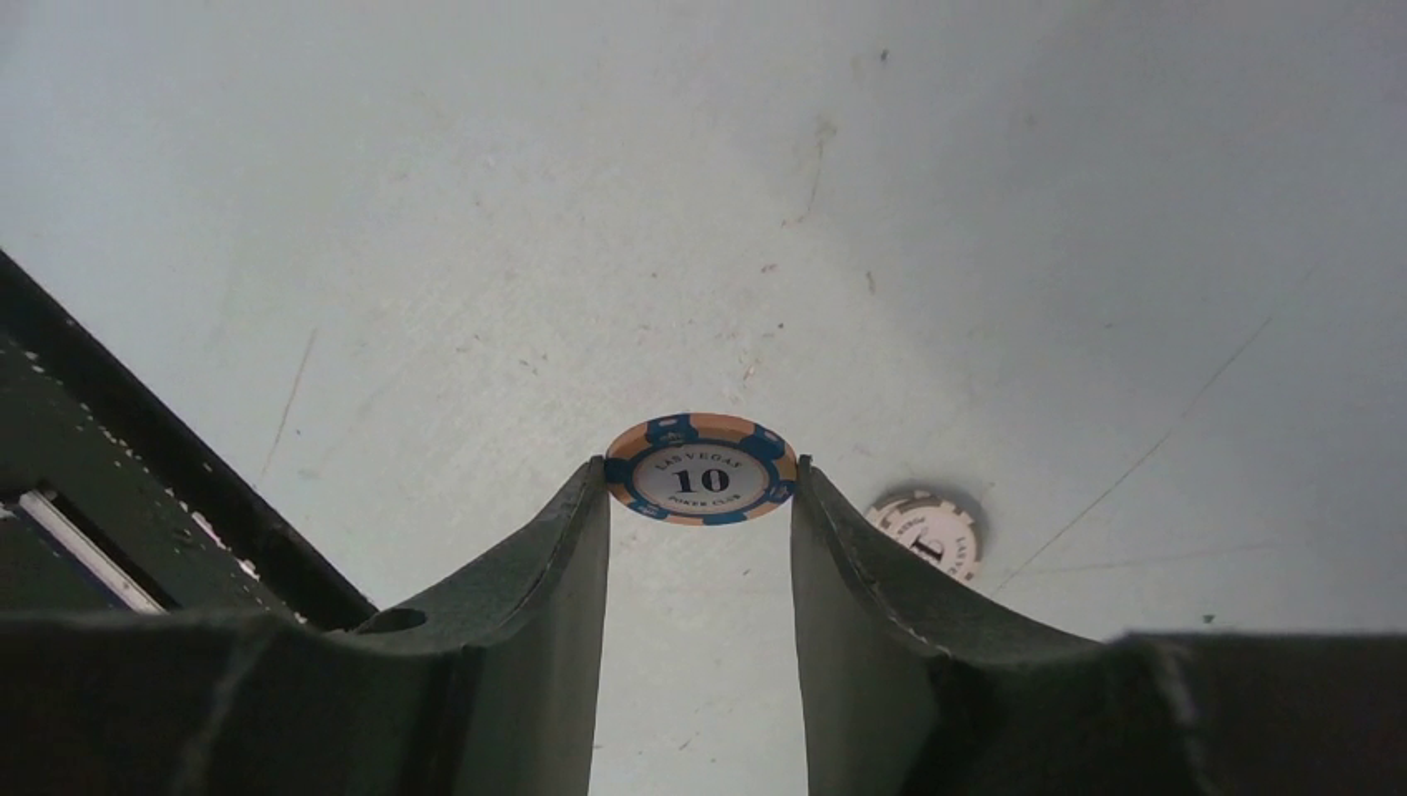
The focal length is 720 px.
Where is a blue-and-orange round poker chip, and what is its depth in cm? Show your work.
Pixel: (701, 471)
Edge pixels: (604, 469), (795, 469)
Span in pixels = 795 − 604 = 191 px
Actual span ≈ 3.8 cm
Distance from the camera = focal length × actual span / span in pixels = 720 × 3.8 / 191 = 14.3 cm
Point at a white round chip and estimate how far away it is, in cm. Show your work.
Pixel: (926, 531)
Edge pixels: (888, 497), (978, 556)
Span in pixels = √((978 − 888)² + (556 − 497)²) = 108 px
Actual span ≈ 4.0 cm
Distance from the camera = focal length × actual span / span in pixels = 720 × 4.0 / 108 = 26.7 cm
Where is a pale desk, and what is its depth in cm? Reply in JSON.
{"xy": [996, 199], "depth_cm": 25.1}
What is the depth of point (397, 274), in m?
0.277
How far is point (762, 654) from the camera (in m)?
0.294
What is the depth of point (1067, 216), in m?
0.250
